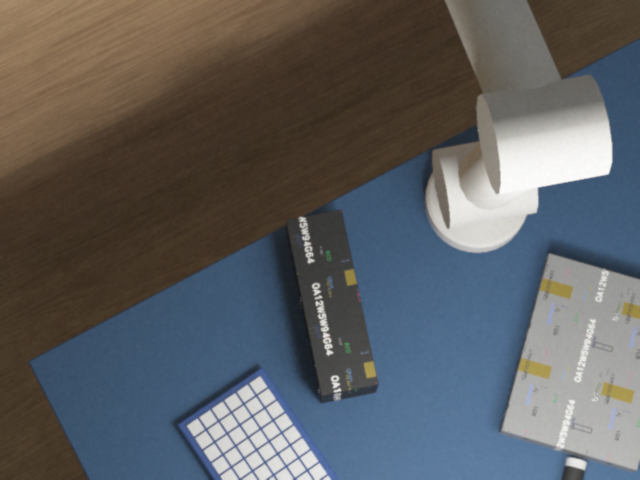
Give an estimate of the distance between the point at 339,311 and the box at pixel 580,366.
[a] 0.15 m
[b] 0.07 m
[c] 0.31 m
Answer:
c
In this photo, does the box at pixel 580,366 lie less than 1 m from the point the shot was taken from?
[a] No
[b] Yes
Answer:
a
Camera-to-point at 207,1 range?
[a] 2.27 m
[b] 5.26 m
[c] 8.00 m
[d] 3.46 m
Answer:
a
